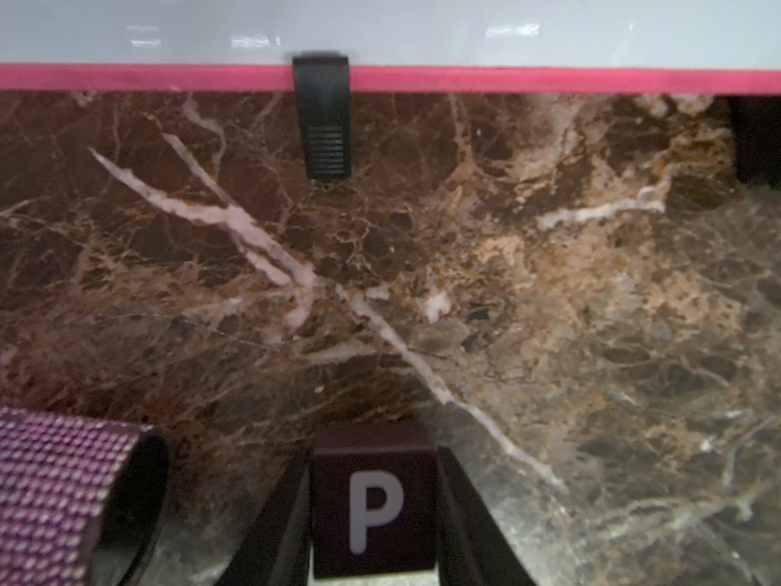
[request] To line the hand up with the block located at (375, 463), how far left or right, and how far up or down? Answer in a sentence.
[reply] Slide 0.001 m right and 0.014 m up.
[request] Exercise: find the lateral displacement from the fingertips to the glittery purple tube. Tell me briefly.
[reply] 0.069 m left, more or less.
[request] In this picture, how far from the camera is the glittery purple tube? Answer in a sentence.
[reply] It's roughly 0.069 m from the lens.
